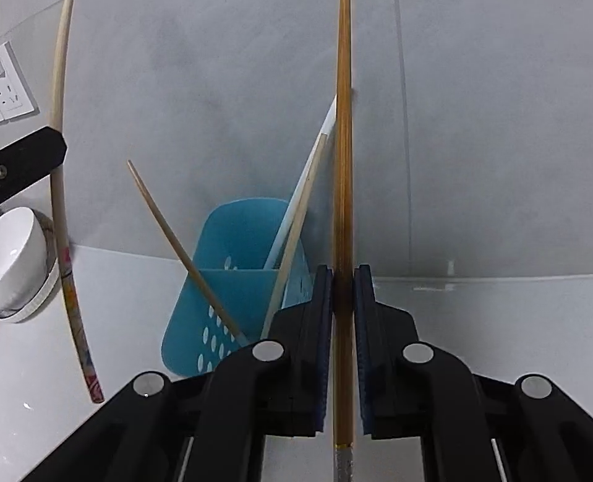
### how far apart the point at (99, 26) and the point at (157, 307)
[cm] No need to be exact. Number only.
31

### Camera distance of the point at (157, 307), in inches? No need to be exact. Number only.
17

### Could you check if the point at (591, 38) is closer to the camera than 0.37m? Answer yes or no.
yes

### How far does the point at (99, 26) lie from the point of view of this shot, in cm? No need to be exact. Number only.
24

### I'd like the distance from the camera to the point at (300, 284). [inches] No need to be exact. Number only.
12

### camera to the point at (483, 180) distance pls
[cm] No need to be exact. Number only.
27

